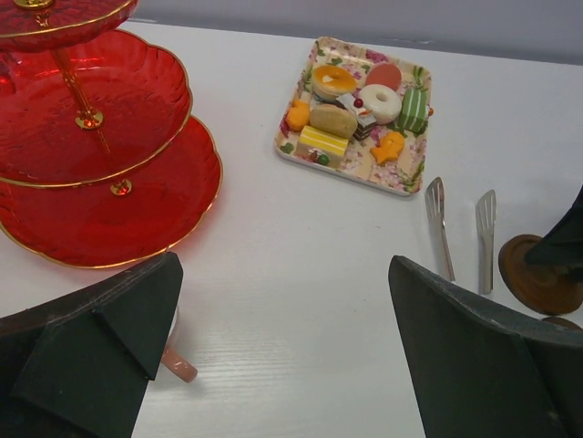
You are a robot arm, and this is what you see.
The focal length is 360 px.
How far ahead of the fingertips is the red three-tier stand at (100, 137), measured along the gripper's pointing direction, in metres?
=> 0.186 metres.
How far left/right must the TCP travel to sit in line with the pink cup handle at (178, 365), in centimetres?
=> 8.8 centimetres to the left.
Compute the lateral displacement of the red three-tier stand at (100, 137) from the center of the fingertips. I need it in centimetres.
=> 18.0 centimetres to the left.
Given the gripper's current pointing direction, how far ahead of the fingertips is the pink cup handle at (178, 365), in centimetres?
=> 0.6 centimetres.
